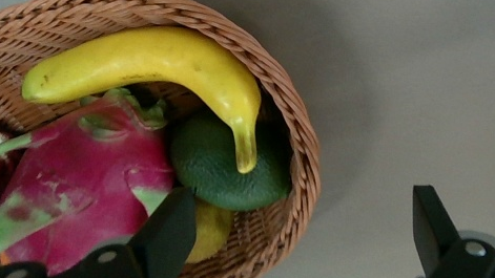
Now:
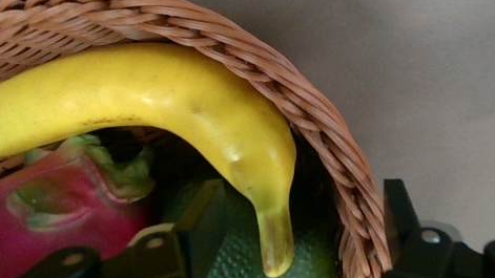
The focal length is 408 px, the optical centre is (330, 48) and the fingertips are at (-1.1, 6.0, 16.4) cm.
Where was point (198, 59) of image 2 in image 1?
[199, 37]
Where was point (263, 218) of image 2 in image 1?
[237, 136]
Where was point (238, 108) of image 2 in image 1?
[223, 68]
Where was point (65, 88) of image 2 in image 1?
[112, 55]
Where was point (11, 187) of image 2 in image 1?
[78, 116]
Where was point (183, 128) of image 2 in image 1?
[188, 81]
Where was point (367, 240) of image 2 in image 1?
[304, 155]
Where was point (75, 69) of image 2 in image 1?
[117, 42]
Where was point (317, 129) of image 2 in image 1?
[272, 82]
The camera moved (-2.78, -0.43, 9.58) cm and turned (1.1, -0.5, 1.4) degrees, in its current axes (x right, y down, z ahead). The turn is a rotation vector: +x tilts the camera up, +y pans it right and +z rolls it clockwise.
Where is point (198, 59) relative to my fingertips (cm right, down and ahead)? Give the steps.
Same point in image 1: (199, 37)
Lens distortion: small
Without the rotation = (199, 37) rotated by (-1.1, 0.5, -1.4) degrees = (203, 48)
Disparity in y = 48 − 59 = -11 px
Pixels from centre = 48 − 48 = 0 px
Depth = (focal length × move down − pixels from centre × move ahead) ÷ disparity = (408 × (-0.43) − 0 × 9.58) ÷ (-11) = (-175.44 − 0) ÷ (-11) = -175.44 ÷ (-11) = 15.9 cm
Right of the camera = (x − centre x) × depth ÷ focal length = (198 − 330) × 15.9 ÷ 408 = -5.1 cm
Down from the camera = (y − centre y) × depth ÷ focal length = (59 − 48) × 15.9 ÷ 408 = 0.4 cm
From the fingertips = (right, down, depth) − fingertips = (-5.1, 0.4, 15.9) − (-1.1, 6.0, 16.4) = (-4.0, -5.6, -0.5) cm
If I closed now, would that point be between the fingertips? no
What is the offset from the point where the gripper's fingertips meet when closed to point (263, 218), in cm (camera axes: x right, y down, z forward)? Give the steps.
Same point in image 1: (237, 136)
Lens distortion: small
Without the rotation = (237, 136) rotated by (-1.1, 0.5, -1.4) degrees = (243, 146)
Disparity in y = 146 − 218 = -72 px
Pixels from centre = 146 − 48 = 98 px
Depth = (focal length × move down − pixels from centre × move ahead) ÷ disparity = (408 × (-0.43) − 98 × 9.58) ÷ (-72) = (-175.44 − 938.84) ÷ (-72) = -1114.28 ÷ (-72) = 15.5 cm
Right of the camera = (x − centre x) × depth ÷ focal length = (263 − 330) × 15.5 ÷ 408 = -2.5 cm
Down from the camera = (y − centre y) × depth ÷ focal length = (218 − 48) × 15.5 ÷ 408 = 6.5 cm
From the fingertips = (right, down, depth) − fingertips = (-2.5, 6.5, 15.5) − (-1.1, 6.0, 16.4) = (-1.4, 0.5, -0.9) cm
If I closed now, would that point be between the fingertips? yes
